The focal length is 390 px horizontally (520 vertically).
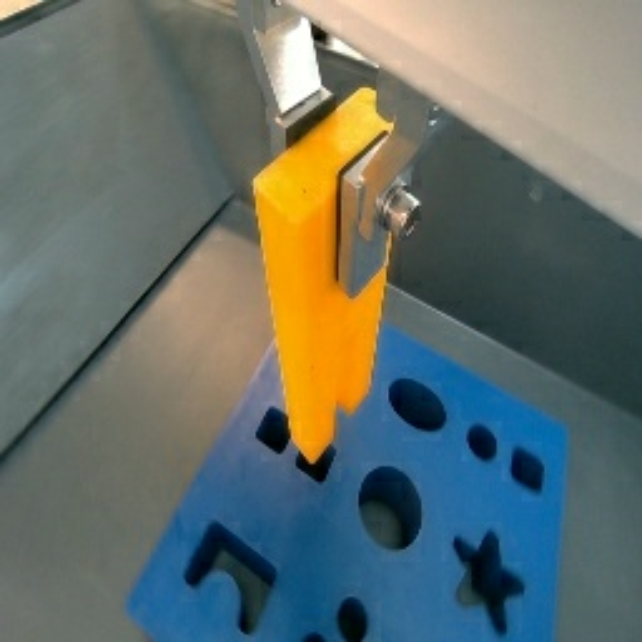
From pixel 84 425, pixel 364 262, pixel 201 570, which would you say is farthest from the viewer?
pixel 84 425

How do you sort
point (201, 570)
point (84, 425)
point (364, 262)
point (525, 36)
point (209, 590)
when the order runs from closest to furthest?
point (525, 36) < point (364, 262) < point (209, 590) < point (201, 570) < point (84, 425)

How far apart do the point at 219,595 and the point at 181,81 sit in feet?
1.34

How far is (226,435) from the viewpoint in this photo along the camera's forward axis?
281 mm

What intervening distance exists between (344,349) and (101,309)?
27.5 centimetres

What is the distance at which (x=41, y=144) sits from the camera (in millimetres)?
351

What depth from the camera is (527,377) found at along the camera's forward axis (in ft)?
1.25

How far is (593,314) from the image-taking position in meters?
0.35

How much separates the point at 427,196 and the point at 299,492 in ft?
0.80

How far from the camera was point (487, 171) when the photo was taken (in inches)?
13.72

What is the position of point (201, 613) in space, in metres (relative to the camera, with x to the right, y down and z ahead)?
(-0.065, 0.128, 0.226)

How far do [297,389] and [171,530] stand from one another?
12.2 cm

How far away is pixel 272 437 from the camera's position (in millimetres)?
312

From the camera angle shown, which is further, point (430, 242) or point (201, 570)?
point (430, 242)

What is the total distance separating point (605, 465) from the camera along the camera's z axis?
34.2 cm

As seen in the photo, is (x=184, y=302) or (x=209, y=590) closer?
(x=209, y=590)

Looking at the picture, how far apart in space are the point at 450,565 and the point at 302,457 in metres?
0.11

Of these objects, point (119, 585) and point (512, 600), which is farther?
point (119, 585)

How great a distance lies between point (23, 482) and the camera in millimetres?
304

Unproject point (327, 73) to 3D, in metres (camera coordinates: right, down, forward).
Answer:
(0.013, -0.179, 0.375)

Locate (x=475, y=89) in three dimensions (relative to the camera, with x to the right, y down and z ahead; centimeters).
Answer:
(2.9, -3.1, 6.9)

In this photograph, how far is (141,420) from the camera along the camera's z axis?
1.101ft

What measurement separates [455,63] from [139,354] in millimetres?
358
